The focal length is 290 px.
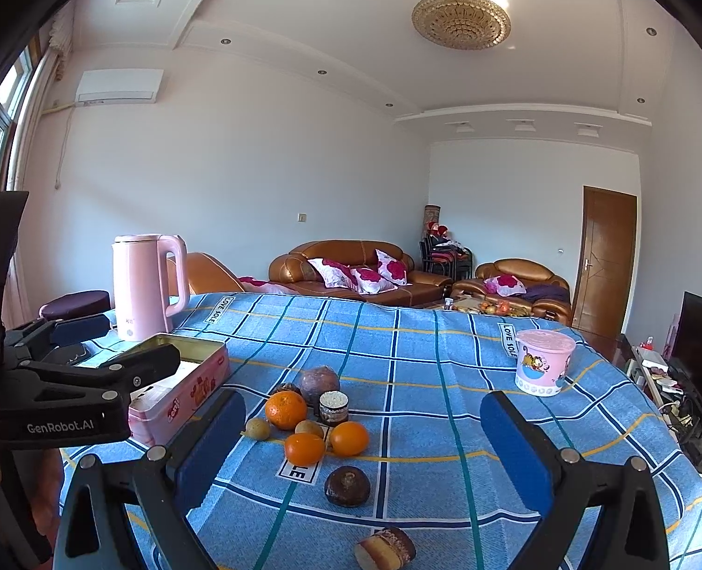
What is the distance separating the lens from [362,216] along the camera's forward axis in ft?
11.979

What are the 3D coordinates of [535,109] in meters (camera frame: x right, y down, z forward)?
(2.222, -2.254, 2.479)

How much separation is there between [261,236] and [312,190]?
814 millimetres

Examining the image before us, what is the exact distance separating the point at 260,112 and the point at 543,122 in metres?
3.468

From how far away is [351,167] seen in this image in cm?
340.0

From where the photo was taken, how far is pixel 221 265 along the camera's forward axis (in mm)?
1413

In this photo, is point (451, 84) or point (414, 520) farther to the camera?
point (451, 84)

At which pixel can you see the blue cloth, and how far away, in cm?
(451, 362), 45.2 cm

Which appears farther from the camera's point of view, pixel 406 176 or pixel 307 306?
pixel 406 176

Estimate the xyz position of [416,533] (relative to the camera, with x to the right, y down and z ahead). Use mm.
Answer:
(48, 186, 150)

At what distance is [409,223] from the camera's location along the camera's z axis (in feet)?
14.366

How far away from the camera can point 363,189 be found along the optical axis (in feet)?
11.816

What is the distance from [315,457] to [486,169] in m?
4.754

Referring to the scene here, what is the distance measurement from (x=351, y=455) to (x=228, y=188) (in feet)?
8.691

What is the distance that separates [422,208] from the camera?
4621 millimetres

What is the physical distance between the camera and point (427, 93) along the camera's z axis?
9.798 ft

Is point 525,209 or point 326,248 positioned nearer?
point 326,248

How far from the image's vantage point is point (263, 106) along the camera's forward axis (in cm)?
242.3
